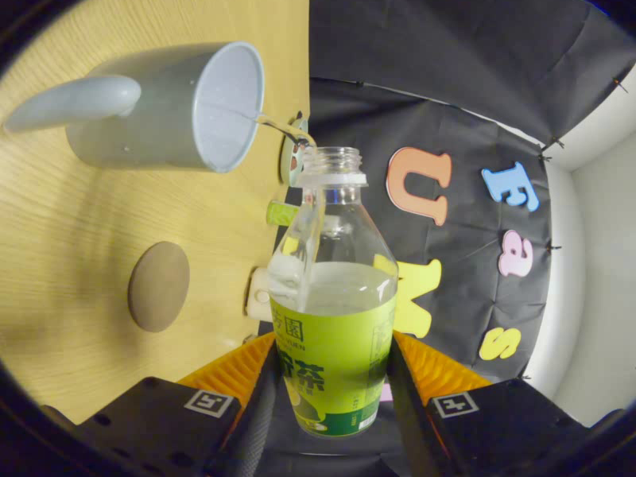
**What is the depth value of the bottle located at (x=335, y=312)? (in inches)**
I'd say 3.8 inches.

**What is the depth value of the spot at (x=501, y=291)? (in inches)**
I'd say 34.0 inches.

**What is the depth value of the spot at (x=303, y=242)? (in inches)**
I'd say 4.2 inches.

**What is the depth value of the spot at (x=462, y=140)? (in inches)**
I'd say 36.3 inches.

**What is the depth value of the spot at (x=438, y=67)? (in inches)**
I'd say 28.2 inches.

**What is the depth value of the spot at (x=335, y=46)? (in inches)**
I'd say 27.5 inches.

